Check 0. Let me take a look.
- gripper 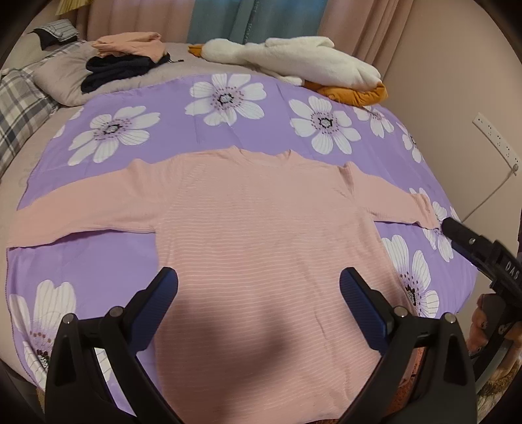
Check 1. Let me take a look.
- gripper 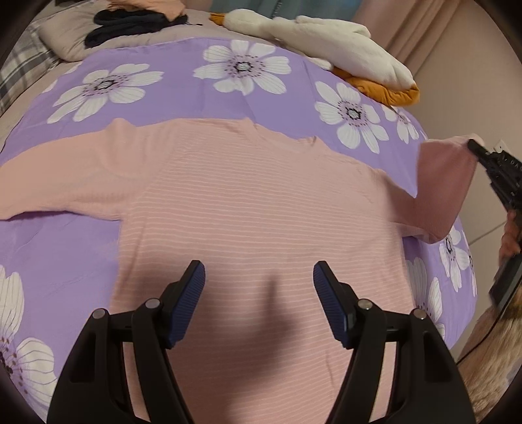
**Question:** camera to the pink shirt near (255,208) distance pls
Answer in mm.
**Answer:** ~210 mm

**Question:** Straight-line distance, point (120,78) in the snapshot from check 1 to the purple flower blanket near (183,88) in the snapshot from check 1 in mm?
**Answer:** ~164 mm

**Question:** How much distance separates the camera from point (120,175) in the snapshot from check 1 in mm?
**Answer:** ~171 mm

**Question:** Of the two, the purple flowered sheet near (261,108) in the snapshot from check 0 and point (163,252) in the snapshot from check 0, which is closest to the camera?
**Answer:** point (163,252) in the snapshot from check 0

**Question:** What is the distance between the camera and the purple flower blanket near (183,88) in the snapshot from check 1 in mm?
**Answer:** ~305 mm

